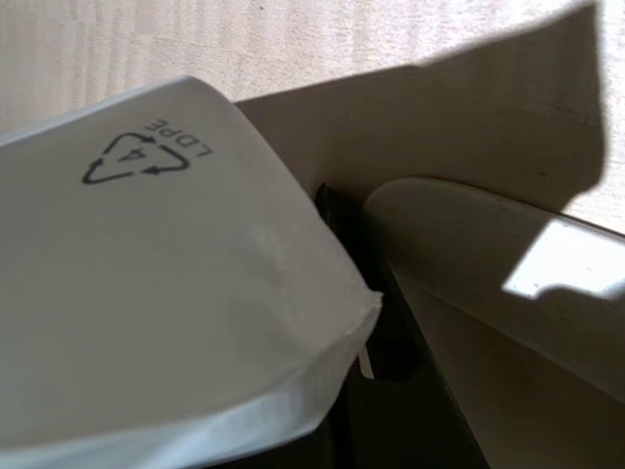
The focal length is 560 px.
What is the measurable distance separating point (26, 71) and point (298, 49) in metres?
0.134

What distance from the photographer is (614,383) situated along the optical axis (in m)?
0.098

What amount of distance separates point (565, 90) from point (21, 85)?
0.643ft

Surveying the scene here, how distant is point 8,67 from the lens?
0.687 ft

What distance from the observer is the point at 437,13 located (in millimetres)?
101

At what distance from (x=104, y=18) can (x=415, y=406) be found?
0.480 feet

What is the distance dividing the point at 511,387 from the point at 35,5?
190 millimetres

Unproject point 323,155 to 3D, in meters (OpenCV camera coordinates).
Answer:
(0.002, -0.018, 0.125)

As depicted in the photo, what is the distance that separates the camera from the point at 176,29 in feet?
0.475

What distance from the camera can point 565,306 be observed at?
10.0cm

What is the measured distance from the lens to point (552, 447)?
10.9cm

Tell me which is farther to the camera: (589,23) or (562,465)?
(562,465)

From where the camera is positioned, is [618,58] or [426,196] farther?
[426,196]

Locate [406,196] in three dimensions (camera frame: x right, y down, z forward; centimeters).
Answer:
(1.8, -0.8, 11.3)

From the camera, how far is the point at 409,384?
0.262 feet

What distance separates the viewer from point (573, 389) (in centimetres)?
10.4

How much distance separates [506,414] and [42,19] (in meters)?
0.187

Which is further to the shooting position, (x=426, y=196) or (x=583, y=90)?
(x=426, y=196)

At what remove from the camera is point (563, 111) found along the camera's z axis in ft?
0.304

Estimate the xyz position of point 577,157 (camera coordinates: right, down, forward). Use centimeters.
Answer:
(4.2, -1.2, 9.3)
